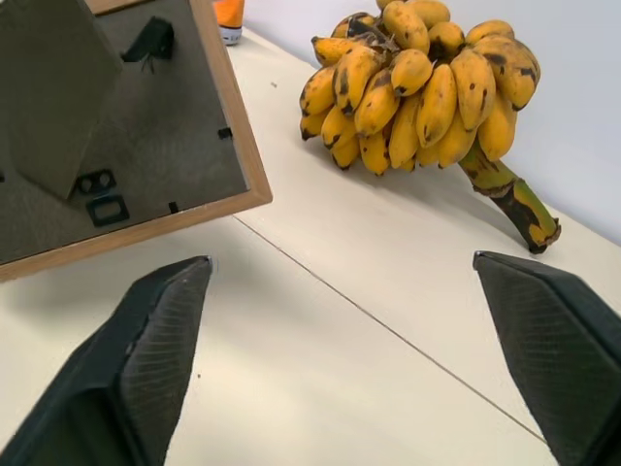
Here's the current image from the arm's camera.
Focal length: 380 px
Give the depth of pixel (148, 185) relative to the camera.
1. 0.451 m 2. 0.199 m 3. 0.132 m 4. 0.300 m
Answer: 2. 0.199 m
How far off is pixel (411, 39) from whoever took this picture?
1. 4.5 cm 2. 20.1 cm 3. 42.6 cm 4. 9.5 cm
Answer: 3. 42.6 cm
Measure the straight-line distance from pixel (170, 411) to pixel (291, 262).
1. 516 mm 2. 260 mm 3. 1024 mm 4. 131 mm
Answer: 2. 260 mm
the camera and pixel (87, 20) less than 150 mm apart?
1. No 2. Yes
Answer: 2. Yes
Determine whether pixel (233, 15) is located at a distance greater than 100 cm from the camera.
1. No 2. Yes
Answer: 1. No
